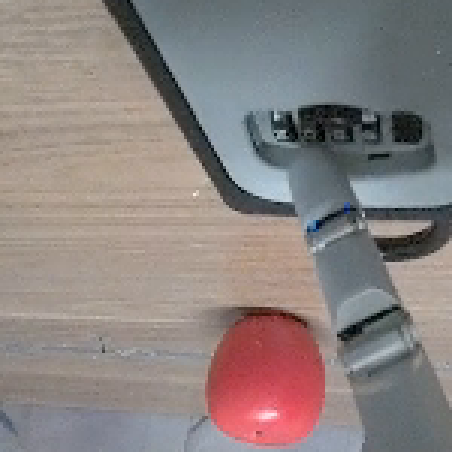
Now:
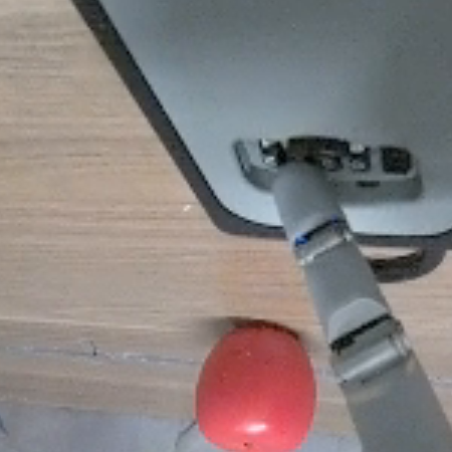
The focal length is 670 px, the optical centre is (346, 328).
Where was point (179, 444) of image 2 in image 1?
[189, 440]
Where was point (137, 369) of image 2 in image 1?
[145, 364]
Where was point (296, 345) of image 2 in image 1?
[305, 333]
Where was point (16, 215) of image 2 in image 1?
[25, 208]
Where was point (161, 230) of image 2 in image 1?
[169, 218]
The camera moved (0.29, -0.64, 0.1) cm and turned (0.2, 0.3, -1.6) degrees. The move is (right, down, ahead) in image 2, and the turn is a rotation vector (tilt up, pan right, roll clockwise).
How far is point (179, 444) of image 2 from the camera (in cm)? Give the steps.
Same point in image 1: (189, 440)
Lens distortion: small, but non-square pixels can throw off triangulation
Depth by eye: about 78.6 cm
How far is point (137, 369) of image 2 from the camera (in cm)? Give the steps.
Same point in image 1: (145, 364)
Lens distortion: small
Without the rotation = (145, 364) rotated by (-0.2, -0.3, 1.6) degrees = (140, 361)
Parallax in y = 361 - 369 = -8 px, too small to triangulate
Depth by eye: about 59.0 cm
